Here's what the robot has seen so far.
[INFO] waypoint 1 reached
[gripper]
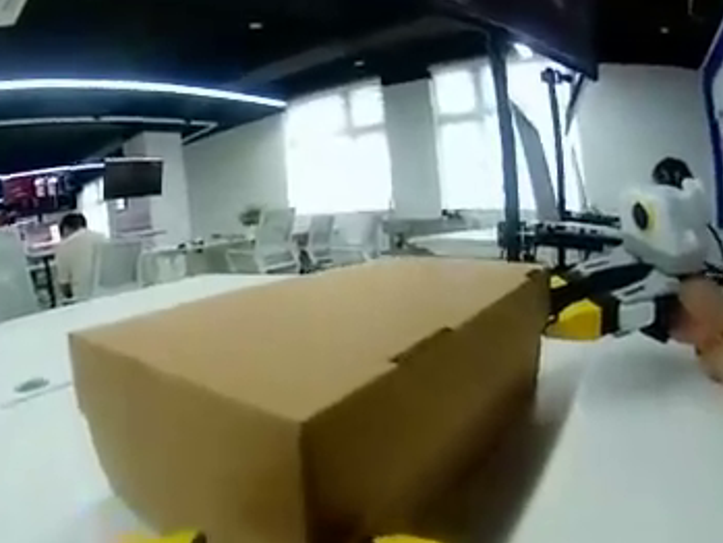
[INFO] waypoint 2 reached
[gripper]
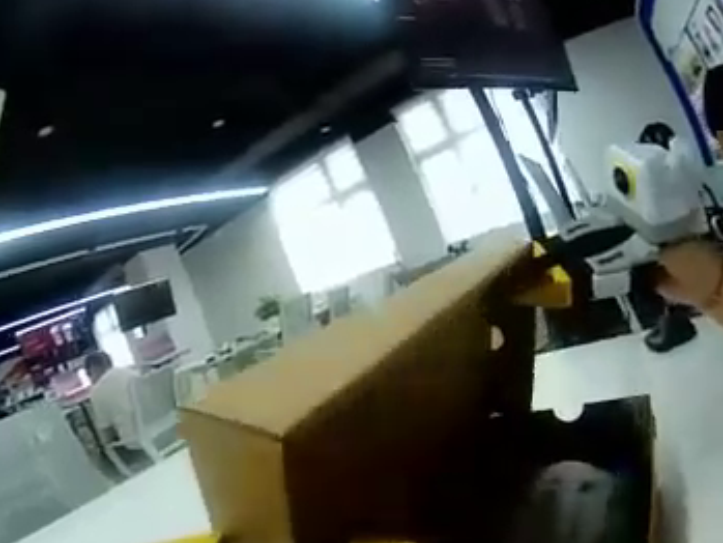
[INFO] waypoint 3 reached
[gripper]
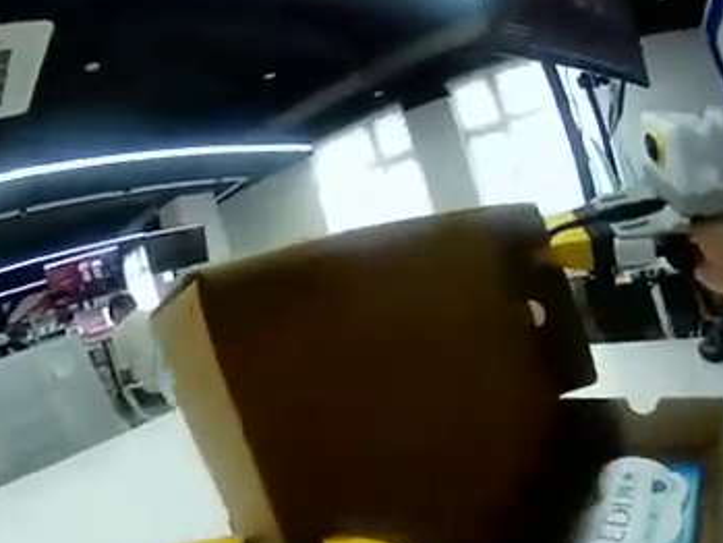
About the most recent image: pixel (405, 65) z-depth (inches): 152.5
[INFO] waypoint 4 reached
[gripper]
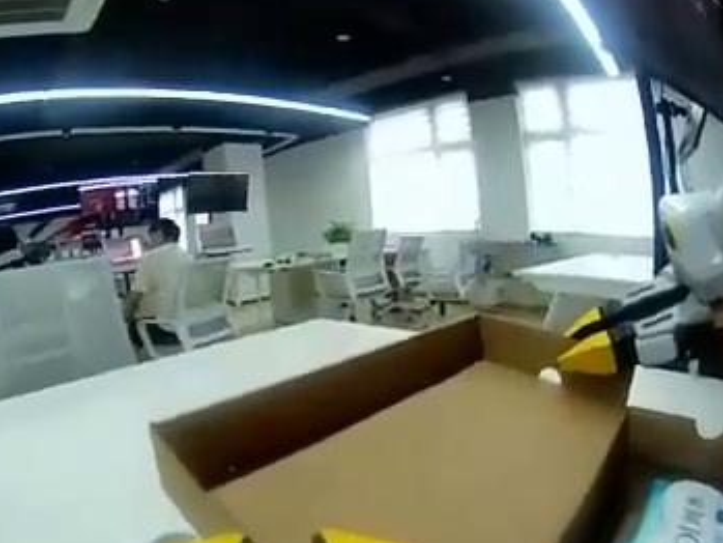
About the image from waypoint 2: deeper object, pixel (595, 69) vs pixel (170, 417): pixel (595, 69)
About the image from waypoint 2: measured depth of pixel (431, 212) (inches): 191.2
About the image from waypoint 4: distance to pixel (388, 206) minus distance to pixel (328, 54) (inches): 70.4
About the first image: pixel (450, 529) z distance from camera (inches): 6.5
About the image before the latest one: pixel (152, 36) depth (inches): 89.0
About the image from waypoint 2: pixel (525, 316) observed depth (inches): 13.6
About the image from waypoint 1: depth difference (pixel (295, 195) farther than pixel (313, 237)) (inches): 42.7
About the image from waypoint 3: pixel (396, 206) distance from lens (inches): 204.6
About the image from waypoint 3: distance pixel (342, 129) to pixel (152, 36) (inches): 129.6
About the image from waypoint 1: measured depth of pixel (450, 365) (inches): 5.9
